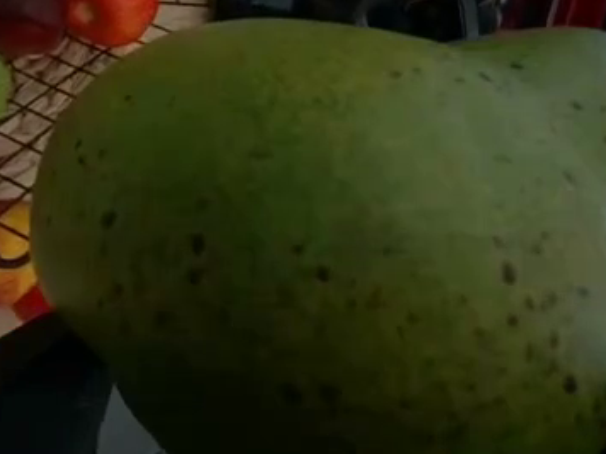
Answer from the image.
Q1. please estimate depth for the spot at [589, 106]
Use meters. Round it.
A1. 0.08 m

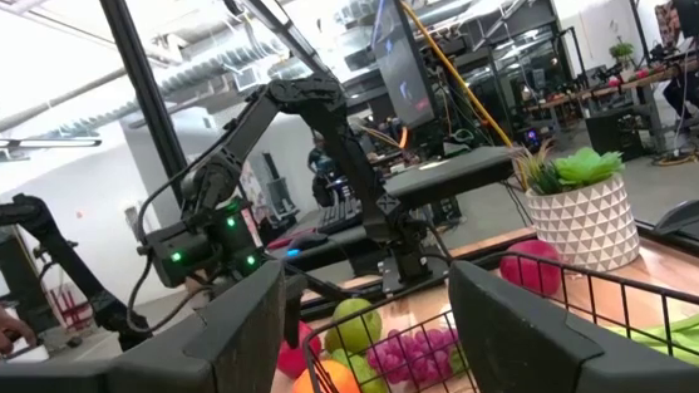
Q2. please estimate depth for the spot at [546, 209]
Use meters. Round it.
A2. 0.60 m

